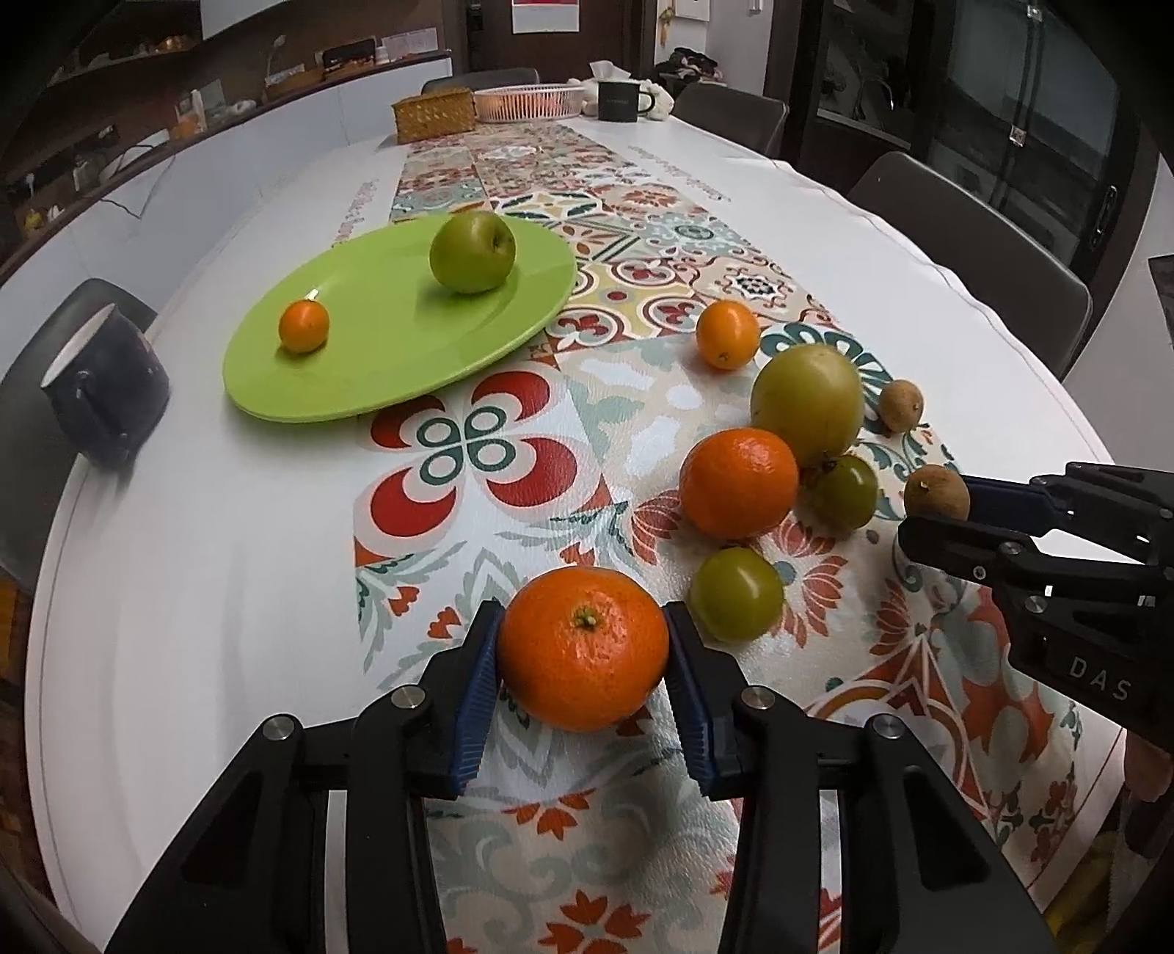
Question: Give three numbers, x, y, z, in inches: the position of the black mug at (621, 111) relative to the camera, with axes x right, y down, z forward.
Answer: (3.2, -30.7, 25.8)

Question: where is the green apple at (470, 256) relative to the camera? answer as x, y, z in inches, using x right, y down, z forward.
Answer: (-2.3, -5.0, 8.2)

